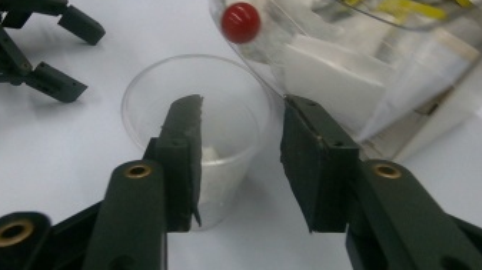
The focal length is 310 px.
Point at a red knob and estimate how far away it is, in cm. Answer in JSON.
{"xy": [241, 23], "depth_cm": 12.6}
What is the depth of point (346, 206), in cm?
7.6
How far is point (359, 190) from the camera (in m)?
0.069
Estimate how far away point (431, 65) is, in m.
0.107
